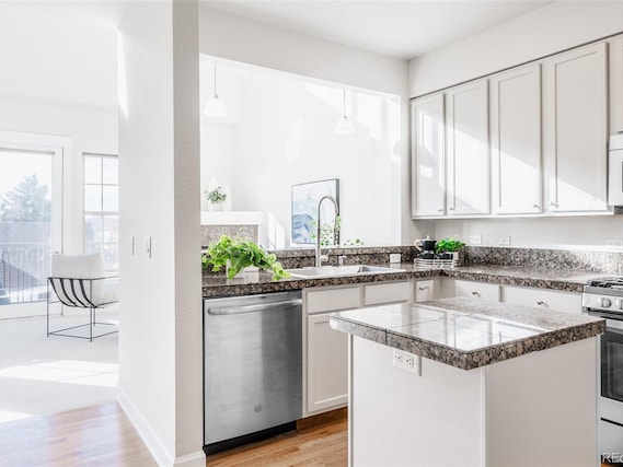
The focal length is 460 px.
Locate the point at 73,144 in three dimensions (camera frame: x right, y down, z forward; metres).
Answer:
(-3.32, -1.24, 6.51)

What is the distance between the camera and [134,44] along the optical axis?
9.10 feet

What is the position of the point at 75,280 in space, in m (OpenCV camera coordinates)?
(-2.60, 0.52, 5.13)

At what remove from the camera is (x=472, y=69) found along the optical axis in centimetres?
344

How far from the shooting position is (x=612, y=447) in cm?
224

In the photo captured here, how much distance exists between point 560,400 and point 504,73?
2603 mm

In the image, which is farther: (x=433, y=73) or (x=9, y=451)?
(x=433, y=73)

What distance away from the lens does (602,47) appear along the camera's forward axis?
268 centimetres

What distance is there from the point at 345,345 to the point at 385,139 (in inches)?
96.6

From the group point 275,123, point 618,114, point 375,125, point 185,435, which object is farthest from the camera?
point 275,123

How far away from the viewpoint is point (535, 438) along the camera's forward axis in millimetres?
1259

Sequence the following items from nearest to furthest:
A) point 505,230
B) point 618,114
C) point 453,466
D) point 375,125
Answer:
point 453,466, point 618,114, point 505,230, point 375,125

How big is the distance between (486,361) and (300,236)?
5.10 meters

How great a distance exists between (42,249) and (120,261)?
3885mm

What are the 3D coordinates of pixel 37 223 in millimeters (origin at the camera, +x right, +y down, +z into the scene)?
(-3678, -133, 6278)

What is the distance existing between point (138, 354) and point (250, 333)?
0.79m

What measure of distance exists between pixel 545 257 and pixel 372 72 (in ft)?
6.49

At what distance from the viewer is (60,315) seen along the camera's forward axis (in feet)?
20.7

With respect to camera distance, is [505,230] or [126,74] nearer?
[126,74]

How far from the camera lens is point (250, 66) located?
3.24 m

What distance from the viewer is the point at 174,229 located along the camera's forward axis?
2155 millimetres

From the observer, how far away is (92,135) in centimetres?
664
